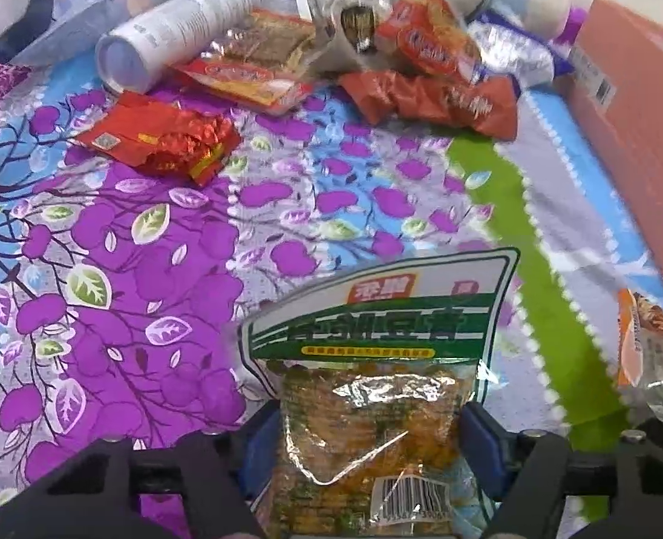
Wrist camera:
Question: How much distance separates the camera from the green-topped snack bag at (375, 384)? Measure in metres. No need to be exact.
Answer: 0.15 m.

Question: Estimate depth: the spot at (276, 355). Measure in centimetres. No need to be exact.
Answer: 16 cm.

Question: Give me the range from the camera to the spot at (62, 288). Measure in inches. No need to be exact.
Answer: 8 in.

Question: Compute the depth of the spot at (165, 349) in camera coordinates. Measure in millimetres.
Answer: 183 mm.

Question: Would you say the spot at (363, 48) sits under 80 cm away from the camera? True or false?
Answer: True.

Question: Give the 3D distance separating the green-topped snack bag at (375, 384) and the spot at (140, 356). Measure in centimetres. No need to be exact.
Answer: 10 cm.

